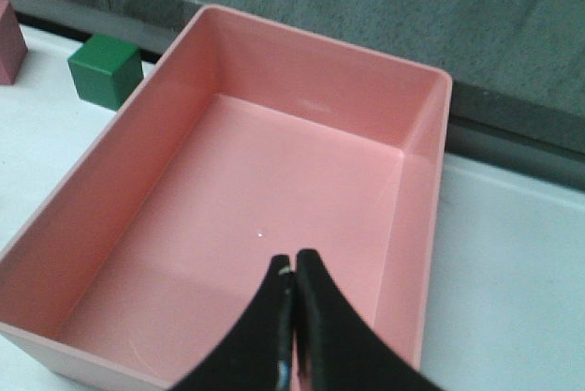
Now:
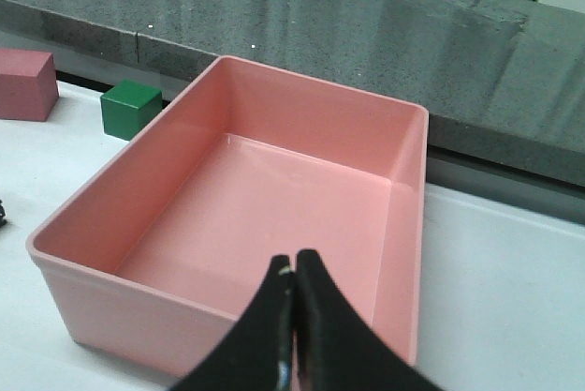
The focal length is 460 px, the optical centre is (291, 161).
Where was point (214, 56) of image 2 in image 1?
[197, 5]
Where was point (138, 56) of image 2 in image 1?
[110, 2]
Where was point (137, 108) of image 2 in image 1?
[110, 74]
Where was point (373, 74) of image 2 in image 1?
[390, 23]
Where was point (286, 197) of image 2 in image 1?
[284, 178]
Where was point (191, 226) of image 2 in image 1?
[176, 220]
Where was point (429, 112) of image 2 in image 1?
[453, 78]
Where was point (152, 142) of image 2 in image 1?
[120, 140]
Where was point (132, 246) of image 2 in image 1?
[109, 250]
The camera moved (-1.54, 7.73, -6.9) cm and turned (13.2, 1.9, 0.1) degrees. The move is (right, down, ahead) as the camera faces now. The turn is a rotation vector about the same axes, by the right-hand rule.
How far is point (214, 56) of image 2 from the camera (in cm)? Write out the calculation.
In image 1: (197, 5)
Lens distortion: small
Without the rotation = (197, 5) rotated by (-13.2, -1.9, -0.1) degrees = (186, 116)
Disparity in y = 116 - 56 = 60 px
Pixels from centre = 116 - 161 = -45 px
Depth = (focal length × move down - pixels from centre × move ahead) / disparity = (460 × 7.73 - (-45) × (-6.9)) / 60 = (3555.8 - 310.5) / 60 = 3245.3 / 60 = 54.1 cm
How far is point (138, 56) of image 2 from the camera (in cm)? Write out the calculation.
In image 1: (110, 2)
Lens distortion: small
Without the rotation = (110, 2) rotated by (-13.2, -1.9, -0.1) degrees = (102, 113)
Disparity in y = 113 - 56 = 57 px
Pixels from centre = 113 - 161 = -48 px
Depth = (focal length × move down - pixels from centre × move ahead) / disparity = (460 × 7.73 - (-48) × (-6.9)) / 57 = (3555.8 - 331.2) / 57 = 3224.6 / 57 = 56.6 cm
